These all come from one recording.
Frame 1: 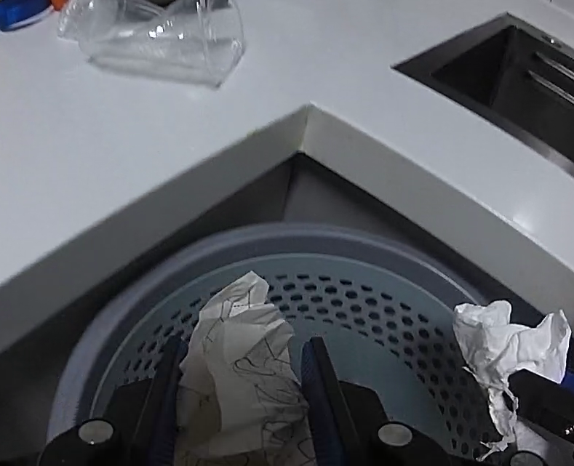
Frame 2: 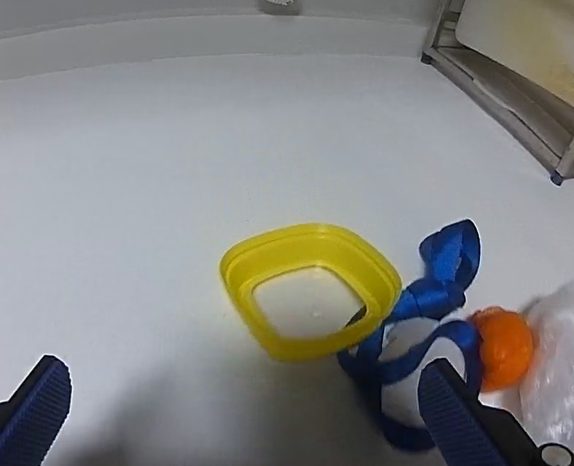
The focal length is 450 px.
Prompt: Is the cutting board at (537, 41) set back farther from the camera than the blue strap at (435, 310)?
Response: yes

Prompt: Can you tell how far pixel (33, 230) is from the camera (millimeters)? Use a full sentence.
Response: As far as I can tell, pixel (33, 230) is 211 mm from the camera.

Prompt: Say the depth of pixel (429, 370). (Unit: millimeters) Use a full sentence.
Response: The depth of pixel (429, 370) is 109 mm.

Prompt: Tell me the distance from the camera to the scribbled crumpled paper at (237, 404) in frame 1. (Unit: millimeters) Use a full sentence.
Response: The distance between the lens and the scribbled crumpled paper at (237, 404) in frame 1 is 107 mm.

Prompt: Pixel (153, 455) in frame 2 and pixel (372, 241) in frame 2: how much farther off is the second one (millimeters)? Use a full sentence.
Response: Along the depth axis, pixel (372, 241) in frame 2 lies beyond pixel (153, 455) in frame 2 by 102 mm.

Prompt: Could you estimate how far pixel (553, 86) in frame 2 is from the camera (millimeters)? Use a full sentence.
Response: Pixel (553, 86) in frame 2 sits 332 mm from the camera.

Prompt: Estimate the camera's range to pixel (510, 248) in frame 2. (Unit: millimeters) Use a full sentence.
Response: Pixel (510, 248) in frame 2 lies at roughly 272 mm from the camera.

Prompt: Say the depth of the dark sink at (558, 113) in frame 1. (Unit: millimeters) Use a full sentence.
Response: The distance between the lens and the dark sink at (558, 113) in frame 1 is 557 mm.

